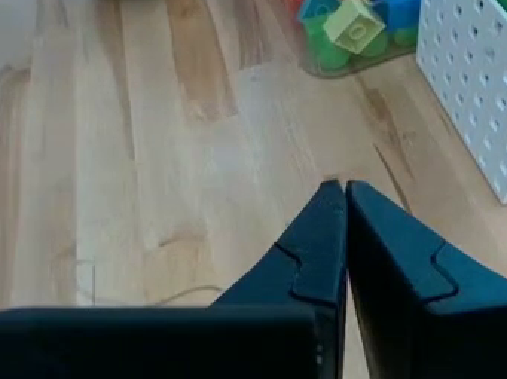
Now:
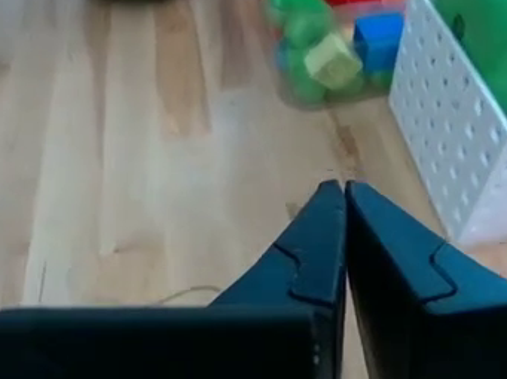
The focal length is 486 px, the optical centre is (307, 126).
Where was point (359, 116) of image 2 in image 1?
[386, 78]
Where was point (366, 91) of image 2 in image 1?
[391, 51]
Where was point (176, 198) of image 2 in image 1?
[211, 184]
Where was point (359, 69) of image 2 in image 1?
[381, 29]
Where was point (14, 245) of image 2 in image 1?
[60, 249]
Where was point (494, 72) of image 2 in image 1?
out of view
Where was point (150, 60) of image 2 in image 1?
[167, 48]
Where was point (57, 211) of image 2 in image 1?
[97, 211]
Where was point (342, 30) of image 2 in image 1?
out of view
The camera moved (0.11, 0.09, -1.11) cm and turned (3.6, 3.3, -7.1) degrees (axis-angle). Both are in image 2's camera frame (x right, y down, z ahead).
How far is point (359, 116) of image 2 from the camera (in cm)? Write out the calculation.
Same point in image 1: (386, 78)
Lens distortion: small
With the camera's turn undone = (386, 78) rotated by (-3.6, -3.3, 7.1) degrees = (361, 117)
Parallax in x = 361 − 359 = 2 px, too small to triangulate
Depth ≈ 41.2 cm
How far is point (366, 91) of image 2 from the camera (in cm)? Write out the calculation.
Same point in image 1: (391, 51)
Lens distortion: small
With the camera's turn undone = (391, 51) rotated by (-3.6, -3.3, 7.1) degrees = (369, 91)
Parallax in x = 369 − 366 = 3 px, too small to triangulate
Depth ≈ 42.0 cm
